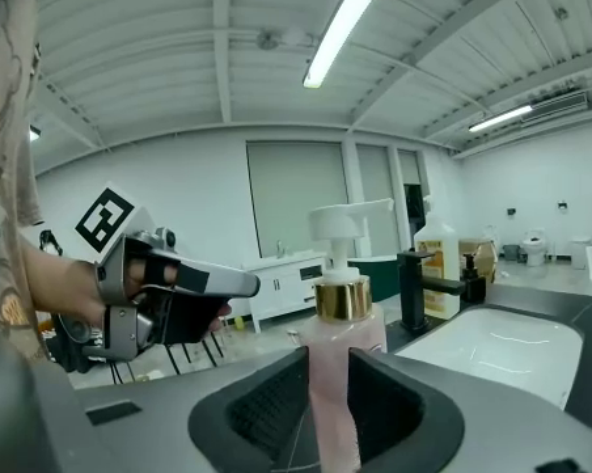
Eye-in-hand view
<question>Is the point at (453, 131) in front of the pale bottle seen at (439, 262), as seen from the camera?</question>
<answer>no</answer>
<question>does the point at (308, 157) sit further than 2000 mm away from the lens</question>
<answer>yes</answer>
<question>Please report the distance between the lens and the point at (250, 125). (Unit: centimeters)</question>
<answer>approx. 267.6 cm</answer>
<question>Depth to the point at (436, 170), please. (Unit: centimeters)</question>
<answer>approx. 359.7 cm</answer>
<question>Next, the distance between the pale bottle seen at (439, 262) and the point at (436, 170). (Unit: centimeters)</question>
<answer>approx. 448.0 cm</answer>
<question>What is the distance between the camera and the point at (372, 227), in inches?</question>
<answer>approx. 131.0 in</answer>
